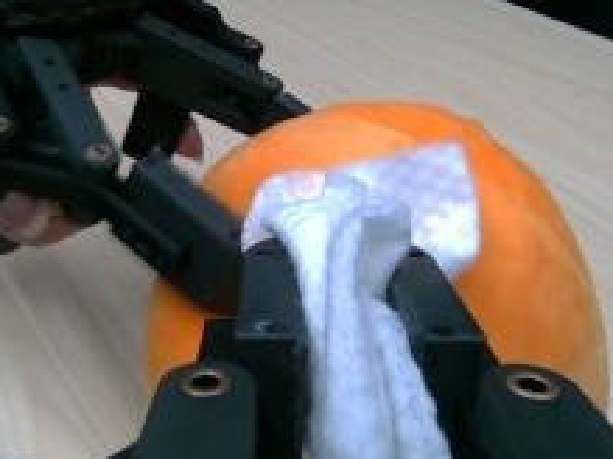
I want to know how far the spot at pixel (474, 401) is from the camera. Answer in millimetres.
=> 73
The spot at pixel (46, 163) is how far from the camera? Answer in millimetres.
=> 140
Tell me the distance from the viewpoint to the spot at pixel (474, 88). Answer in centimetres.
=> 46.4
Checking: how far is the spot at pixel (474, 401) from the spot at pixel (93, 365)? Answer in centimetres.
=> 21.1
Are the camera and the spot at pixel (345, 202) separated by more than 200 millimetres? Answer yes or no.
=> no
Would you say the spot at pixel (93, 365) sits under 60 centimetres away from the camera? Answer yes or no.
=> yes
